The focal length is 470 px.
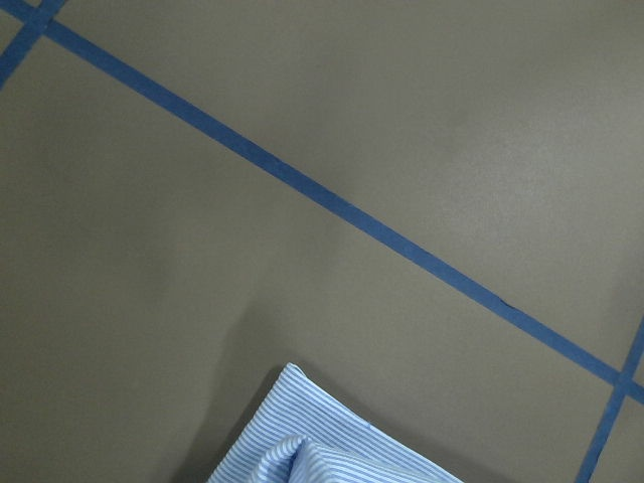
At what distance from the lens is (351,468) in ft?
0.751

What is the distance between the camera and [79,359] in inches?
9.23

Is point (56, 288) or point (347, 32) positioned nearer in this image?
point (56, 288)

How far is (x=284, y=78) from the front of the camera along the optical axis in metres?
0.266

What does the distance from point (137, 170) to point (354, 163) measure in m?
0.119

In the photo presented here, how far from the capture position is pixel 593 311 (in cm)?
29.2

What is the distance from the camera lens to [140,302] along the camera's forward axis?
24.2 centimetres

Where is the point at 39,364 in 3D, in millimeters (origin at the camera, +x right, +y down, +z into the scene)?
(-140, 60, 231)

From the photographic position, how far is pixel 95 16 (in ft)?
0.816

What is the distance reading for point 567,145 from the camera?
0.299 m

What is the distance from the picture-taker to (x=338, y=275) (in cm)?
26.3

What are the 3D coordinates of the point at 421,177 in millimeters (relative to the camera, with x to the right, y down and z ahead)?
(58, -40, 277)

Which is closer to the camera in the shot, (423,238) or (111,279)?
(111,279)

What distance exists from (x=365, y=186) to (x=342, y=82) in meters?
0.063

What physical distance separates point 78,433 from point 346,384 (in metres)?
0.138

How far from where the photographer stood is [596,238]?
0.297 metres

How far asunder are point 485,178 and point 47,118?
24.6cm

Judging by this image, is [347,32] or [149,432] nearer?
[149,432]

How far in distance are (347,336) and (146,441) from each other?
0.117 m

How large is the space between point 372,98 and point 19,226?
0.202m

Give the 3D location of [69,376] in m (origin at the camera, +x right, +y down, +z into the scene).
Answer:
(-0.126, 0.066, 0.233)
